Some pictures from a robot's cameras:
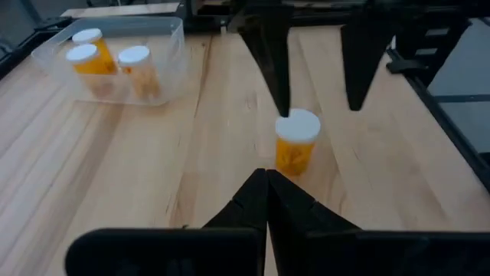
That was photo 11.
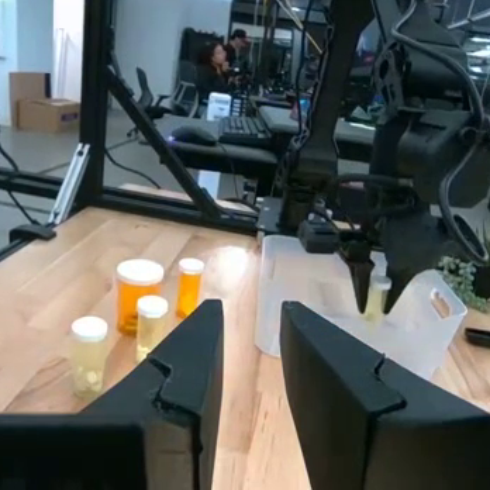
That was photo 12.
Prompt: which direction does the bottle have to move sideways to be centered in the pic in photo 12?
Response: Right.

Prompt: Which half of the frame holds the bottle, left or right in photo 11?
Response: Left.

